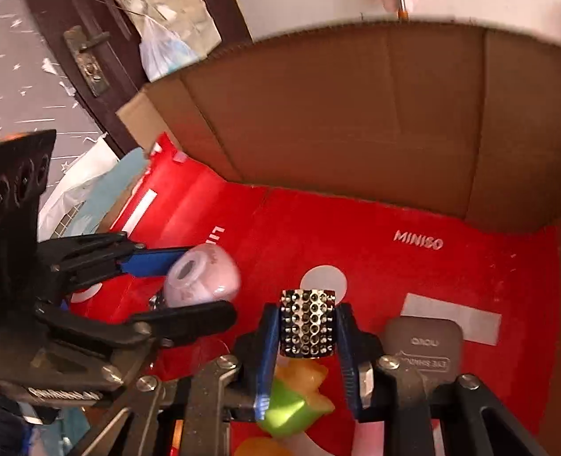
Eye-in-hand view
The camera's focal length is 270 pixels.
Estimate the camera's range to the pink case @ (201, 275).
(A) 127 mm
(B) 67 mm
A
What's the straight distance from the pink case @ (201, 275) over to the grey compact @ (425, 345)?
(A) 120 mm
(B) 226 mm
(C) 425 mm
A
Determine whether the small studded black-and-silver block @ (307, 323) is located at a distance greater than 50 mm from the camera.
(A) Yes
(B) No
A
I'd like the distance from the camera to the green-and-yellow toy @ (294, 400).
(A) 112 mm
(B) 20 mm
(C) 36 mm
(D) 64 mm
A
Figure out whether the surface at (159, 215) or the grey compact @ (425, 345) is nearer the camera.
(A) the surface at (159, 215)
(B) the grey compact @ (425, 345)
B
